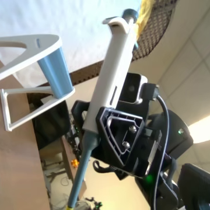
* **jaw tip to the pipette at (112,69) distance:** 12.2 centimetres
